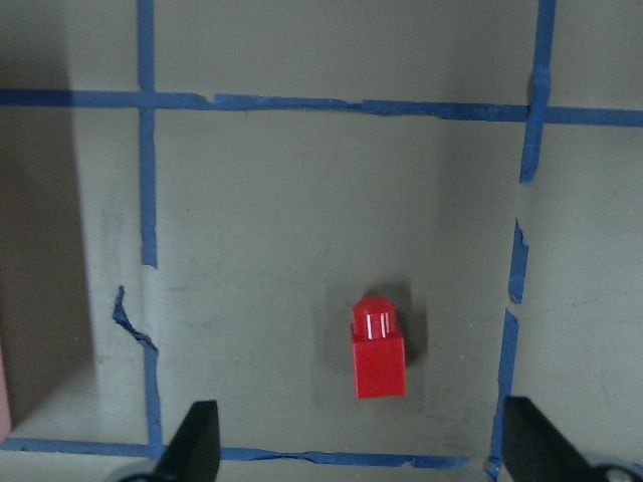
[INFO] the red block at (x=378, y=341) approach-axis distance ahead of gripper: 118 millimetres
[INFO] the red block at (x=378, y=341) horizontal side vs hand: right
